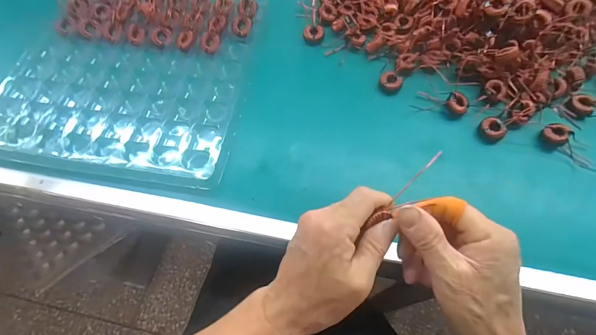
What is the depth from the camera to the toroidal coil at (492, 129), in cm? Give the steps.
Edge pixels: (477, 129), (507, 130)
Actual size parallel to the image plane ≈ 3.4 cm
Size in the image = √((507 − 477)² + (130 − 129)²) = 30 px
Focal length ≈ 330 px
Distance = focal length × actual size / size in the image = 330 × 3.4 / 30 = 37.4 cm
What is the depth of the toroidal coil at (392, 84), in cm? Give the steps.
Edge pixels: (378, 82), (403, 82)
Actual size parallel to the image plane ≈ 3.0 cm
Size in the image = 403 − 378 = 25 px
Distance = focal length × actual size / size in the image = 330 × 3.0 / 25 = 39.6 cm
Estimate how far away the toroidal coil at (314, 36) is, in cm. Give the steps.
Edge pixels: (302, 34), (324, 34)
Actual size parallel to the image plane ≈ 3.0 cm
Size in the image = 324 − 302 = 22 px
Distance = focal length × actual size / size in the image = 330 × 3.0 / 22 = 45.0 cm
